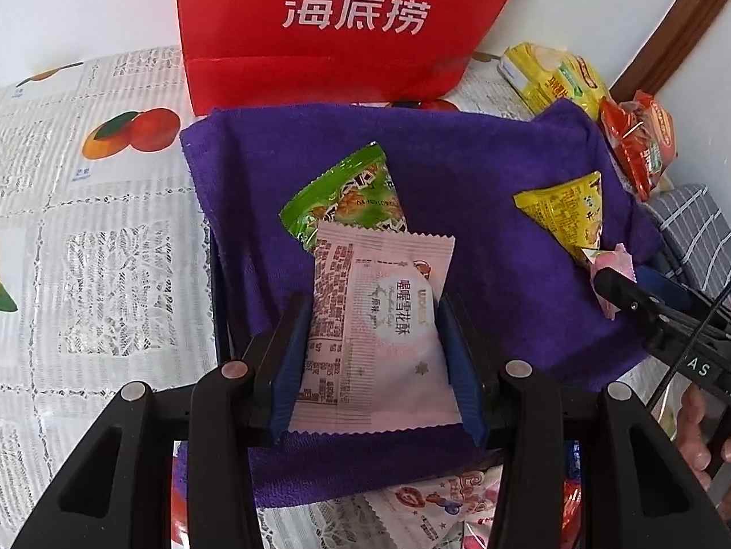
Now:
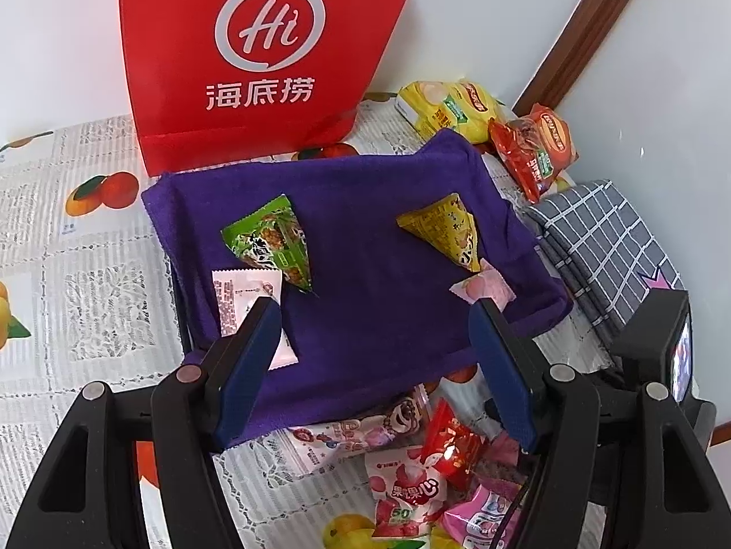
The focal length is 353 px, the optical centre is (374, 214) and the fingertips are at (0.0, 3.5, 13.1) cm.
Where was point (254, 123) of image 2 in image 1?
[343, 54]
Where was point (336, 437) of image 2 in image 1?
[451, 496]
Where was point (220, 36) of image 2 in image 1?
out of view
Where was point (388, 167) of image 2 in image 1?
[506, 133]
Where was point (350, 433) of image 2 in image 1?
[469, 490]
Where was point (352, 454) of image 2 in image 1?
[470, 517]
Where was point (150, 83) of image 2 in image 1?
out of view
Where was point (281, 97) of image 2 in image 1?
[385, 23]
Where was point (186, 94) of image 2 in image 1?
[257, 2]
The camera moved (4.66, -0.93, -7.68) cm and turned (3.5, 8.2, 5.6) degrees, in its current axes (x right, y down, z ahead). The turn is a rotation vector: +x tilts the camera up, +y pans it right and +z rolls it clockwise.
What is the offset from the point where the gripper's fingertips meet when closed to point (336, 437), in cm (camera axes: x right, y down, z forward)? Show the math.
Match in image 1: (451, 496)
Lens distortion: too large to triangulate
Depth by eye ~ 18.8 cm
Right of the camera ~ -2.4 cm
Down from the camera ~ 13.9 cm
From the fingertips = (right, down, depth) - fingertips = (-2.4, 13.9, 18.8) - (0.0, 3.5, 13.1) = (-2.4, 10.4, 5.7) cm
Between the fingers? no
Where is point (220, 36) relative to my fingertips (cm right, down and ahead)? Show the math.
Match in image 1: out of view, so can't triangulate
Depth by eye ~ 21.3 cm
Right of the camera ~ -11.1 cm
Down from the camera ~ -12.8 cm
From the fingertips = (right, down, depth) - fingertips = (-11.1, -12.8, 21.3) - (0.0, 3.5, 13.1) = (-11.1, -16.3, 8.2) cm
Between the fingers? no
